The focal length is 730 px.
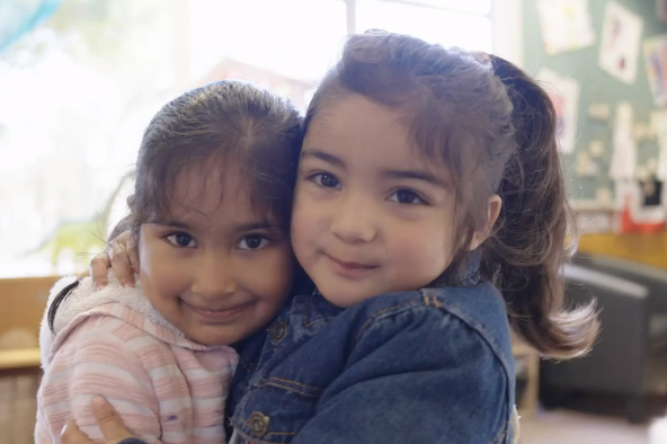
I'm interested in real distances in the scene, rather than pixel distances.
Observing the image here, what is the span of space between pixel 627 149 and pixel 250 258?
5.00 meters

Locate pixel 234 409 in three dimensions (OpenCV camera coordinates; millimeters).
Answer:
(-126, 239, 928)

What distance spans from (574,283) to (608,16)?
245 cm

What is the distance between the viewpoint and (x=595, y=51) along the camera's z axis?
5.24 meters

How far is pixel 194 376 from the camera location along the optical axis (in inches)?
37.0

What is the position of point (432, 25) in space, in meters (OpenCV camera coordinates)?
(0.66, -1.32, 4.92)

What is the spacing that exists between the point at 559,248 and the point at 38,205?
3.03 metres

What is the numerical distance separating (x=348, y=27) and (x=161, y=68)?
1.26 m

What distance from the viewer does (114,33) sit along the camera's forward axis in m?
3.69

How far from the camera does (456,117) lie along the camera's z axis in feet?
2.78

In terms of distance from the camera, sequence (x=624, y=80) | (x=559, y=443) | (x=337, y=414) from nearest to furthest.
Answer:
(x=337, y=414), (x=559, y=443), (x=624, y=80)

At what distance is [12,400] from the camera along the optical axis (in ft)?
9.65

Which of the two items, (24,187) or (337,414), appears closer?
(337,414)

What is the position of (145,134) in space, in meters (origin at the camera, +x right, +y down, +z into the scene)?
(-0.25, -0.12, 0.98)

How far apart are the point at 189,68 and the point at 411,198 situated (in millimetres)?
3290

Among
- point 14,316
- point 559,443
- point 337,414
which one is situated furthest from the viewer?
point 559,443

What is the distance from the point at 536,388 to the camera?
14.0 feet

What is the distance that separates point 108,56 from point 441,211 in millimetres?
3184

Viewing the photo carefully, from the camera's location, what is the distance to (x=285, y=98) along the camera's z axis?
1025 mm

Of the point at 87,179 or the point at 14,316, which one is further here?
the point at 87,179

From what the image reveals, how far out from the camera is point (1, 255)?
140 inches

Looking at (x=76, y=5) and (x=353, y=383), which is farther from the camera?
(x=76, y=5)

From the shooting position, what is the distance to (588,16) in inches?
203
